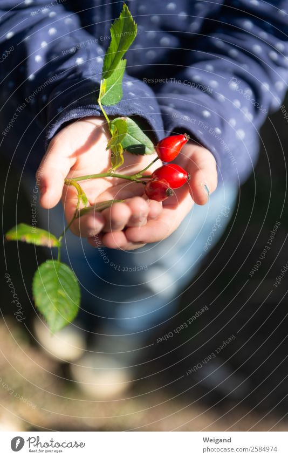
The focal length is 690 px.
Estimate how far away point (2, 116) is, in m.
0.764
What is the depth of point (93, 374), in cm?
83.3
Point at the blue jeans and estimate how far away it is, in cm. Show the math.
Pixel: (142, 268)
Edges: (82, 296), (232, 212)
Size in the image = sqrt((232 - 82)^2 + (296 - 212)^2) = 172 px
Real size ≈ 19.5 cm
Depth = focal length * real size / size in the image = 690 * 19.5 / 172 = 78.2 cm
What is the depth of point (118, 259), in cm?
76.5
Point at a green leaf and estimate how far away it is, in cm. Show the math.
Pixel: (119, 41)
Edges: (105, 79), (128, 8)
Size in the image = sqrt((128 - 105)^2 + (79 - 8)^2) = 75 px
Real size ≈ 6.6 cm
Depth = focal length * real size / size in the image = 690 * 6.6 / 75 = 60.7 cm
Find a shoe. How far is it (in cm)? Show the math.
Pixel: (107, 367)
Edges: (82, 391), (135, 339)
Size in the image = sqrt((135 - 82)^2 + (391 - 339)^2) = 74 px
Real size ≈ 9.0 cm
Depth = focal length * real size / size in the image = 690 * 9.0 / 74 = 83.9 cm
